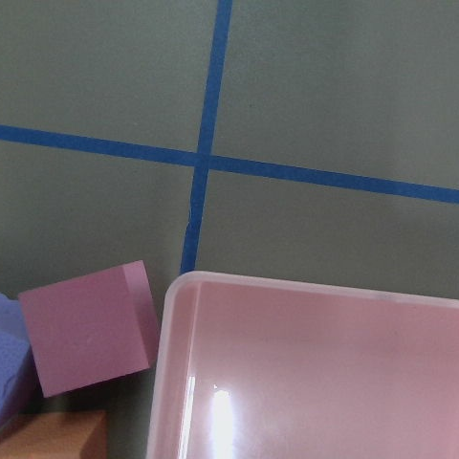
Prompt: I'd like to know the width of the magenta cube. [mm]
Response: 74 mm

